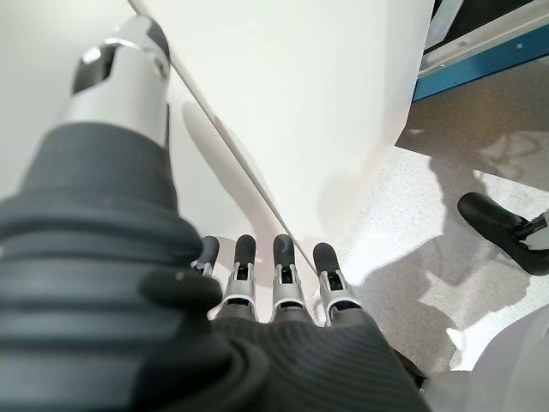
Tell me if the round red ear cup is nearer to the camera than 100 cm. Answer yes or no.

not found

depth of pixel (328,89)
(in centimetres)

22.0

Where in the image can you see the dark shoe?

(501,227)

